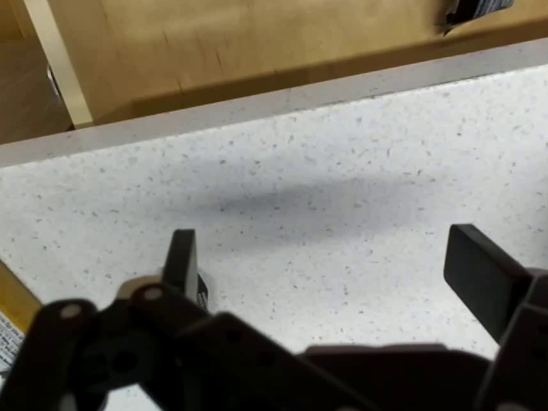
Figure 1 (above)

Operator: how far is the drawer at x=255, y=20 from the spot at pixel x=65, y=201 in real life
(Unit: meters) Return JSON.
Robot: {"value_m": 0.192}
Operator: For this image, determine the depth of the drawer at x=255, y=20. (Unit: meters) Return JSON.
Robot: {"value_m": 0.332}
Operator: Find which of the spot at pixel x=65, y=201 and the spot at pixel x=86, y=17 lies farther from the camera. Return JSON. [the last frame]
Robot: {"value": "spot at pixel x=86, y=17"}
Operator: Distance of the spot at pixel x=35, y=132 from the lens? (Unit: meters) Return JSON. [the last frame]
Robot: {"value_m": 0.349}
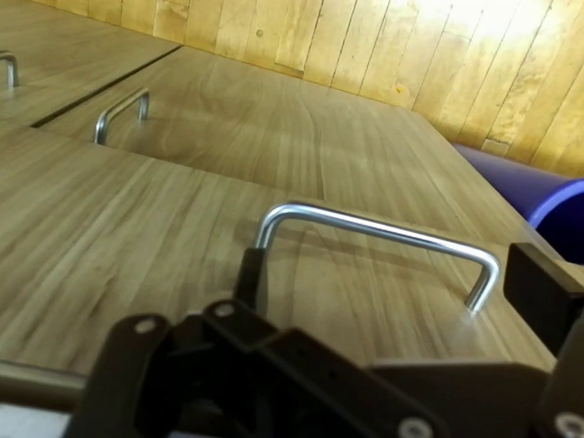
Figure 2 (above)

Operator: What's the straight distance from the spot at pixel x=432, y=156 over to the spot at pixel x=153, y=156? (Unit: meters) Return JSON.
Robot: {"value_m": 0.359}
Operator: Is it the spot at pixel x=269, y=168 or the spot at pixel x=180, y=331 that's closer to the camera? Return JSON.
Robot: {"value": "spot at pixel x=180, y=331"}
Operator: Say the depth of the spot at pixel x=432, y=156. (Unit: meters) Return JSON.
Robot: {"value_m": 0.559}
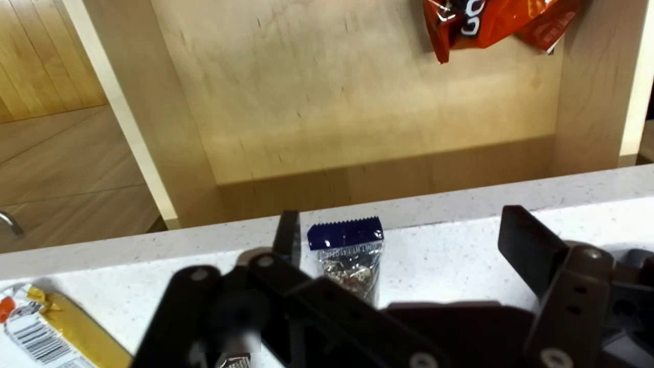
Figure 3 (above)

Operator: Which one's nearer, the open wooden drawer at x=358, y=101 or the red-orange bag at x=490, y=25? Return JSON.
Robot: {"value": "red-orange bag"}
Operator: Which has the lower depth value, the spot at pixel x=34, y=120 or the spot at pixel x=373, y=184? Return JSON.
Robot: {"value": "spot at pixel x=373, y=184"}
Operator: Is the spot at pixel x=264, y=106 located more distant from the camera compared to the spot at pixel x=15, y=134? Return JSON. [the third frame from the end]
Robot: {"value": false}
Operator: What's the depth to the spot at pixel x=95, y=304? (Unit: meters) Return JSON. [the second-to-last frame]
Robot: {"value_m": 0.145}
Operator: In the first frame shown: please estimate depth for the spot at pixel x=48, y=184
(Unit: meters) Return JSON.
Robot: {"value_m": 0.221}
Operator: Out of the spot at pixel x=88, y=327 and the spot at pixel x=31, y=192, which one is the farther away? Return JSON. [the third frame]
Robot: {"value": "spot at pixel x=31, y=192"}
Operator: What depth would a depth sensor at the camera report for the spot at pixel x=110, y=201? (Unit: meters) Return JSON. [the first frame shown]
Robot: {"value_m": 0.229}
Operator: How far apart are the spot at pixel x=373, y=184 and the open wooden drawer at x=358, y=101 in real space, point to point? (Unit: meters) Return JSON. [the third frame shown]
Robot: {"value_m": 0.089}
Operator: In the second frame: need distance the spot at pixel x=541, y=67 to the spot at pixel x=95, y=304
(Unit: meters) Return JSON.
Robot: {"value_m": 0.953}
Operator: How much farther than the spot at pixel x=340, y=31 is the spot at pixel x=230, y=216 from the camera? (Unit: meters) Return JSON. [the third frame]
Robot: {"value_m": 0.090}
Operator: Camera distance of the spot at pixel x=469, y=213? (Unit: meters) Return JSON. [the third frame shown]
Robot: {"value_m": 0.232}
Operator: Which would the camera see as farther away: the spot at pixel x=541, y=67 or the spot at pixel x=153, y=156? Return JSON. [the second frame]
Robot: {"value": "spot at pixel x=541, y=67"}
